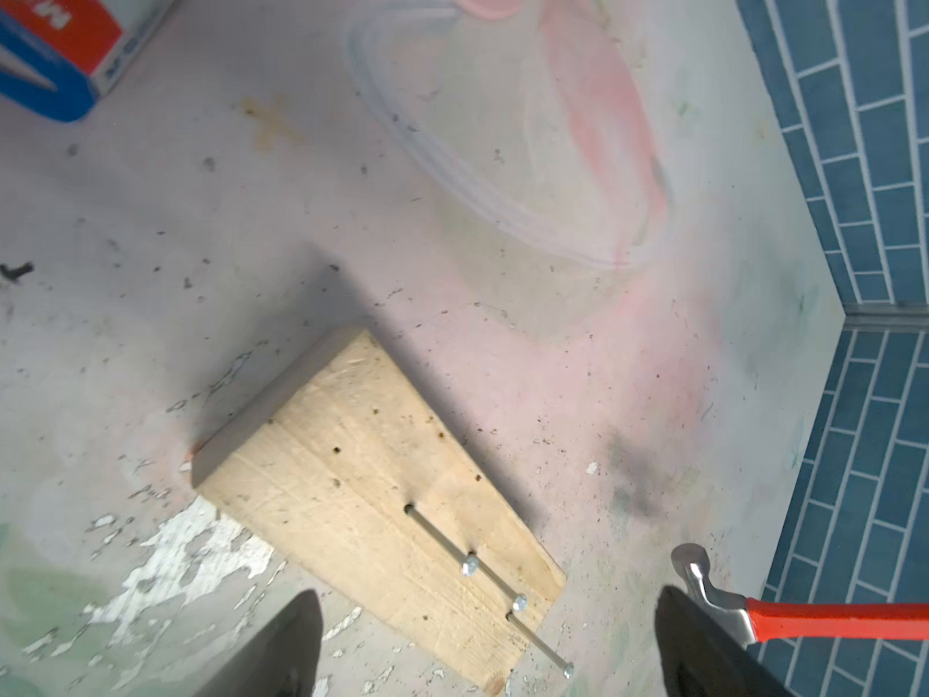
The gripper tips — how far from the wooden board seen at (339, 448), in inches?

~3 inches

